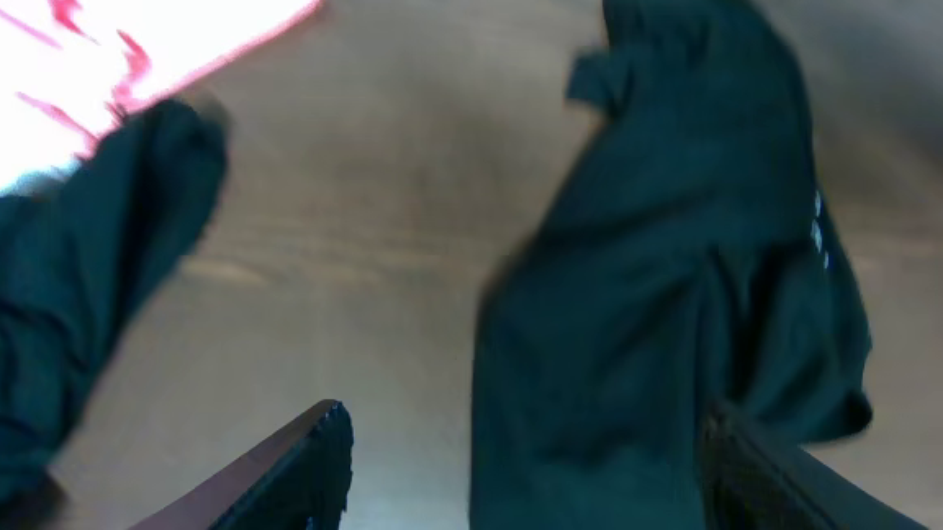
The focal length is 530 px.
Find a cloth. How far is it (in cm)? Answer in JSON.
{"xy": [675, 300], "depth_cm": 32.5}
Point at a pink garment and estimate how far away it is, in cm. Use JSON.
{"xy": [121, 15], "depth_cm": 36.4}
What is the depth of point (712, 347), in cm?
30.9
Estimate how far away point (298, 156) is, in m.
0.363
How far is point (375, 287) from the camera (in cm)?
34.0
